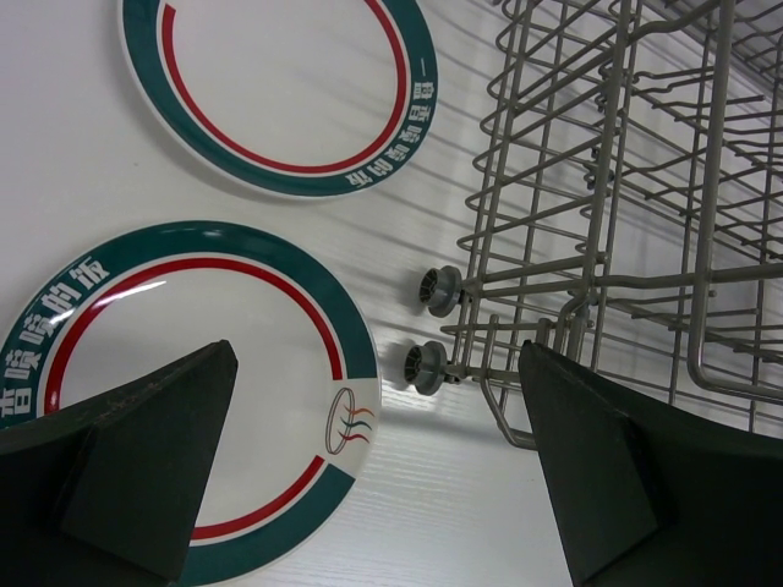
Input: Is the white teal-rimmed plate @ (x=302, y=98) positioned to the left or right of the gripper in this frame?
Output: left
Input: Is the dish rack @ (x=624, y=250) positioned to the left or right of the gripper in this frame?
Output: right
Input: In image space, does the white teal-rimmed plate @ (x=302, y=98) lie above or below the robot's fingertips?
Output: Above.
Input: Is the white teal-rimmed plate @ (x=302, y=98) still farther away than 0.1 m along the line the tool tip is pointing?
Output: Yep.
